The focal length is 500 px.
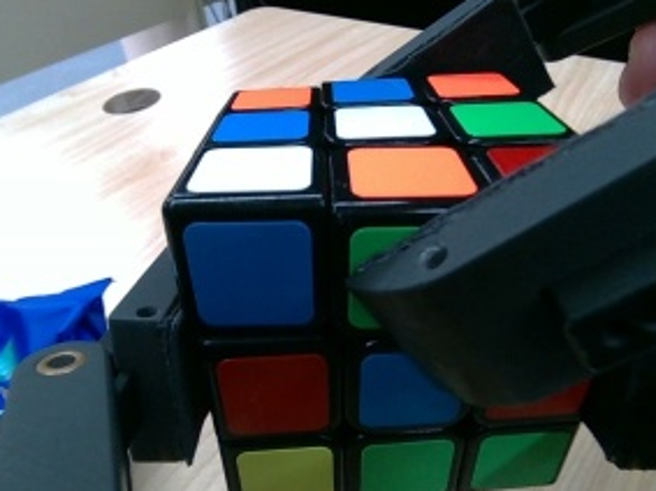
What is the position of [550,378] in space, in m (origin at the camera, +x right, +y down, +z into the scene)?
(0.029, 0.017, 0.065)

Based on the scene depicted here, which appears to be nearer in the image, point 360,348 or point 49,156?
point 360,348

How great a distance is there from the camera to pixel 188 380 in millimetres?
76

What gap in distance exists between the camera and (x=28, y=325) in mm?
192

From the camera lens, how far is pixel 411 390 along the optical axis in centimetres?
7.6

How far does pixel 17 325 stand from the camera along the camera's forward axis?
0.195 meters

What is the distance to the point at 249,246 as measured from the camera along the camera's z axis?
6.5 cm

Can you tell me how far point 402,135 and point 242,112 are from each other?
1.18 inches

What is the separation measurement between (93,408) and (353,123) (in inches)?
2.14

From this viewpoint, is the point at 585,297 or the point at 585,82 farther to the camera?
the point at 585,82

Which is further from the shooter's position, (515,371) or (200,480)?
(200,480)

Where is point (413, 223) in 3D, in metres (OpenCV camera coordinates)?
(0.011, -0.003, 0.062)

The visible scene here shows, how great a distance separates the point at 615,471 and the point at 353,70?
363 mm

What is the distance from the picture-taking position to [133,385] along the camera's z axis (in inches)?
2.81

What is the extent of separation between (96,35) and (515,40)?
173.9 cm

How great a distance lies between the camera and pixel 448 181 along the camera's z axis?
65 mm

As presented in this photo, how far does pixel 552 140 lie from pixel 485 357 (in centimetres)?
3.2

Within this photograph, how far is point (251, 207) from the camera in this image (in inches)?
2.46

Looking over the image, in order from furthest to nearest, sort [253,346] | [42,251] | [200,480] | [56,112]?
[56,112] > [42,251] > [200,480] > [253,346]

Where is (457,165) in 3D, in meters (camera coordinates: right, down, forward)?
(0.017, -0.011, 0.068)

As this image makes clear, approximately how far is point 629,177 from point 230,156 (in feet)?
0.164

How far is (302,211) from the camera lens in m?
0.062

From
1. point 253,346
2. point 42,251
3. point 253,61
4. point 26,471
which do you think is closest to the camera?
point 26,471
